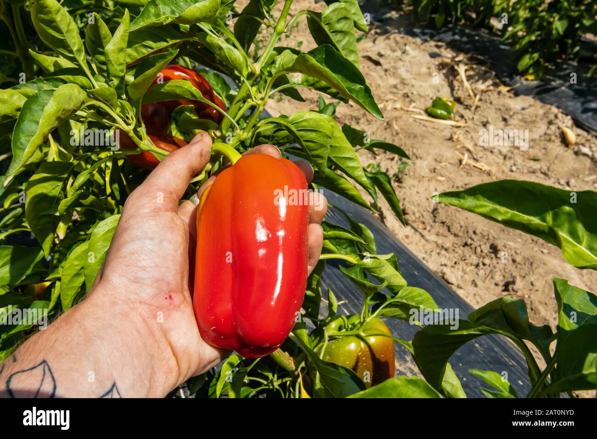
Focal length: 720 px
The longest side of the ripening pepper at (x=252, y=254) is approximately 13 centimetres.
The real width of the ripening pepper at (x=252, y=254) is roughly 7 centimetres.
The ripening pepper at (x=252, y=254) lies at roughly 46 centimetres from the camera.
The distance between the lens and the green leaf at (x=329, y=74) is 43 centimetres.
